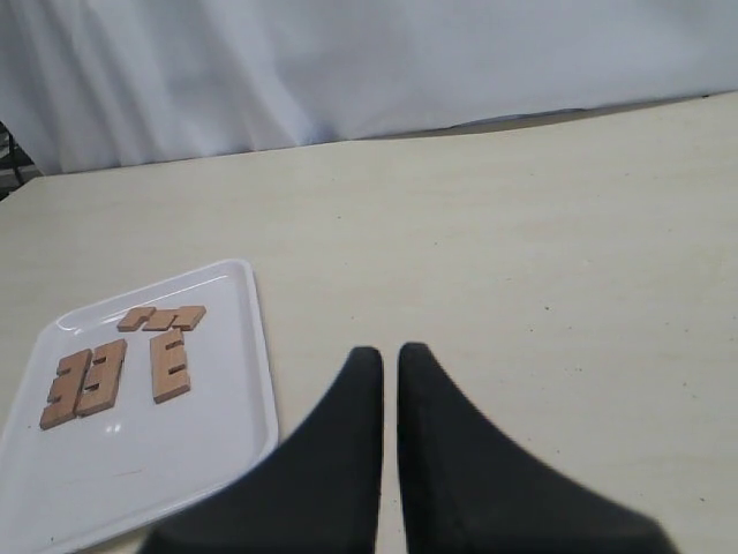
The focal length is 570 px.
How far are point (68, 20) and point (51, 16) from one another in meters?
0.022

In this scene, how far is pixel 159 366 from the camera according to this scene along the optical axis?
1.460 feet

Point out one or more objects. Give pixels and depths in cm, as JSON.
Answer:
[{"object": "tray", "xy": [174, 462], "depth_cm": 36.7}, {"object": "sticks", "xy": [171, 367], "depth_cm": 44.1}]

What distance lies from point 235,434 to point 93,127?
64.4 centimetres

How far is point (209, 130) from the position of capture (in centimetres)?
80.8

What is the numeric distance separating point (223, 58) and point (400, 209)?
1.084 ft

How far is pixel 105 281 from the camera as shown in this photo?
0.589 meters

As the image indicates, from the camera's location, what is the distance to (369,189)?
0.626 meters

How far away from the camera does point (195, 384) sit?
0.422 meters

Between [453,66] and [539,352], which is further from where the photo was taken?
[453,66]

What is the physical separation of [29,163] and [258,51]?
1.856ft

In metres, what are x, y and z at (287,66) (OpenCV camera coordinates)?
(-0.100, -0.237, 0.716)

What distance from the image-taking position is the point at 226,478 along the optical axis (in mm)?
345

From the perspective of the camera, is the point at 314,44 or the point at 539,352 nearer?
the point at 539,352

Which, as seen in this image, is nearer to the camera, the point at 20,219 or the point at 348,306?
the point at 348,306

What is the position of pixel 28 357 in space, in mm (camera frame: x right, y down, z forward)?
(-298, 89, 503)

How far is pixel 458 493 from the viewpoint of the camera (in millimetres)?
63

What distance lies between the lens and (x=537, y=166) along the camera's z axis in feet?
1.907
